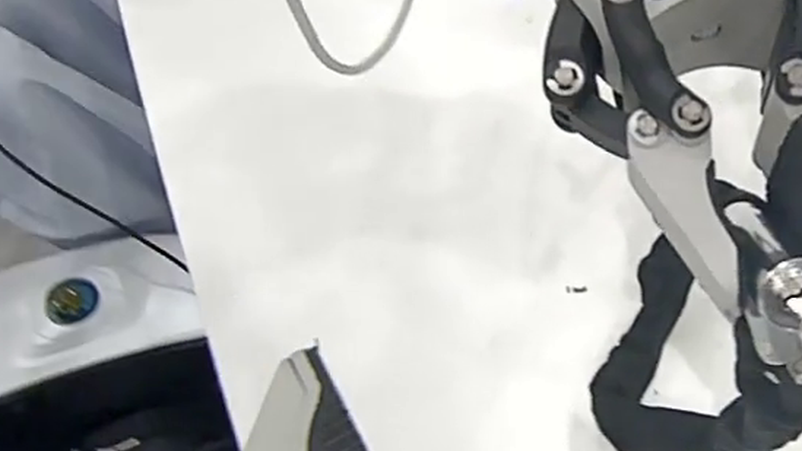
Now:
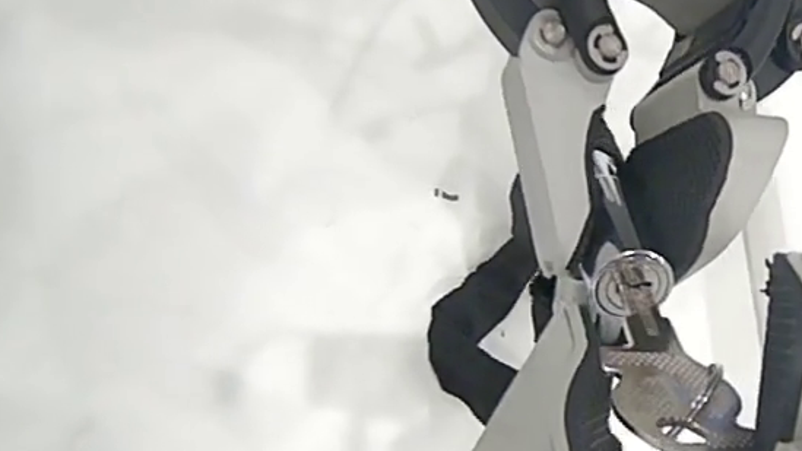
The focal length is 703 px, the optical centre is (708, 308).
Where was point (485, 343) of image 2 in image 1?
[648, 399]
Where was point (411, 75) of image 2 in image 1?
[528, 197]
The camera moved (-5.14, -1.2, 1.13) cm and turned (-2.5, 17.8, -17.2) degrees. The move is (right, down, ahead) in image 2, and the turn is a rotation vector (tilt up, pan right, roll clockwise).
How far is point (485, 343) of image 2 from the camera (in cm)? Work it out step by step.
In image 1: (648, 399)
Lens distortion: small
Corrected for the turn = (648, 399) rotated by (2.5, -17.8, 17.2) degrees = (396, 316)
Parallax in x = 396 - 485 = -89 px
Pixels from centre = 396 - 708 = -312 px
Depth = (focal length * move right - pixels from centre * move ahead) / parallax = (703 * (-5.14) - (-312) * 1.13) / (-89) = (-3613.42 - (-352.56)) / (-89) = -3260.86 / (-89) = 36.6 cm
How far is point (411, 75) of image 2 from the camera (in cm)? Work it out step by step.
In image 1: (528, 197)
Lens distortion: small
Corrected for the turn = (528, 197) rotated by (2.5, -17.8, 17.2) degrees = (322, 57)
Parallax in x = 322 - 411 = -89 px
Pixels from centre = 322 - 708 = -386 px
Depth = (focal length * move right - pixels from centre * move ahead) / parallax = (703 * (-5.14) - (-386) * 1.13) / (-89) = (-3613.42 - (-436.18)) / (-89) = -3177.24 / (-89) = 35.7 cm
